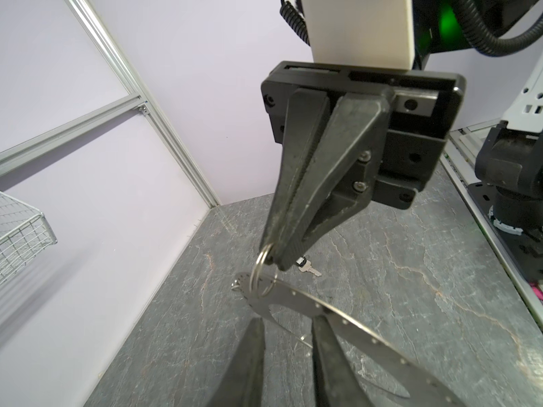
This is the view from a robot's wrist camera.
> So how far away from us is point x=122, y=364 in this picture? I need it in cm. Answer in JSON.
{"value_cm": 48.5}
> Give me the depth of point x=432, y=255. I need it in cm. Answer in JSON.
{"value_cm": 36.2}
> If I'm looking through this camera, how far away is point x=469, y=162? I need it in cm. Answer in JSON.
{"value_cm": 47.7}
> Point x=456, y=367 from point x=483, y=161, distance? I need it in cm. Answer in JSON.
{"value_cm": 24.4}
> distance camera point x=96, y=360
I need it in cm. Answer in JSON.
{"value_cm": 50.9}
> From this vantage point, how far off is point x=73, y=334? I need it in cm. Answer in JSON.
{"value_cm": 49.3}
> In terms of depth, which comes first from the camera: point x=456, y=367 or point x=483, y=161? Answer in JSON.
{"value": "point x=456, y=367"}
> In the actual world, point x=122, y=364 is how far from point x=73, y=334? I need it in cm. Answer in JSON.
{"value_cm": 11.7}
